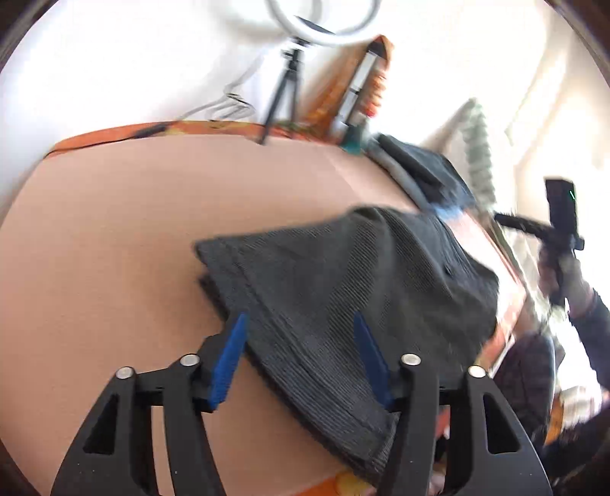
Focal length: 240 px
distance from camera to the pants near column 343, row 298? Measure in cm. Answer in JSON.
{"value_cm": 20.3}

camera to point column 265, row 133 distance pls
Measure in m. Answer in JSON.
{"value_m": 0.409}

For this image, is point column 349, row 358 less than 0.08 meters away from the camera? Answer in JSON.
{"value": false}

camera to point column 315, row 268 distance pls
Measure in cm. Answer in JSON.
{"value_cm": 20.9}

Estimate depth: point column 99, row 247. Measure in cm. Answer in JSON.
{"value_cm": 16.7}

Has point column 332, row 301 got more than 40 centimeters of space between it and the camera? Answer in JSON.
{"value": false}

